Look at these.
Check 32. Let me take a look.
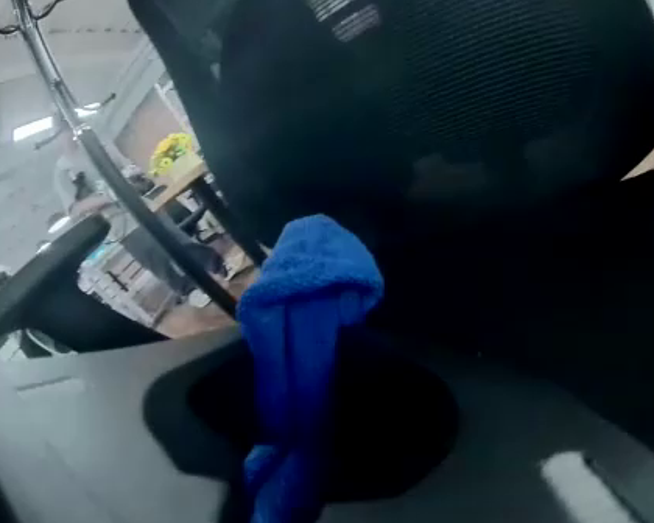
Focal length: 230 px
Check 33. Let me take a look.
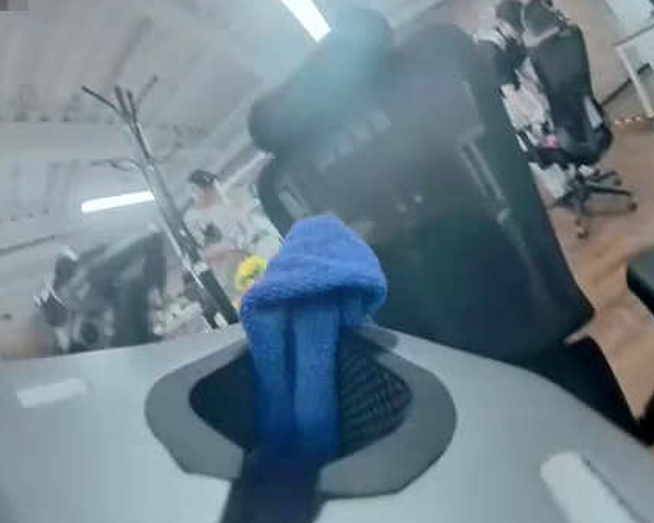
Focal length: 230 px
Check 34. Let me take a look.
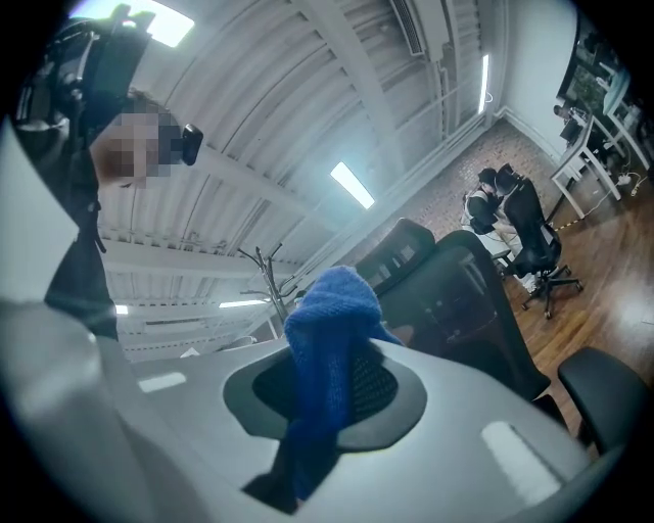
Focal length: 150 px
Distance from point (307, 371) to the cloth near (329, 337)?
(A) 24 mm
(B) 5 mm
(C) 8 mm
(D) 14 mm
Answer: A
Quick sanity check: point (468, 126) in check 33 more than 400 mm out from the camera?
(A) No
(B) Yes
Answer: A
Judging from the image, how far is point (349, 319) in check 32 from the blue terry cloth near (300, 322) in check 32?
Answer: 21 mm
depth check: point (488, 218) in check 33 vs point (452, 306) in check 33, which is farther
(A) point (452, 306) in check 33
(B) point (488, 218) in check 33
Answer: A
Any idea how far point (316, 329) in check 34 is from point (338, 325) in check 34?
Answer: 13 mm
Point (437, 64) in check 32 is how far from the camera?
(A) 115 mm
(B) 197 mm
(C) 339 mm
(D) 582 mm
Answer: A
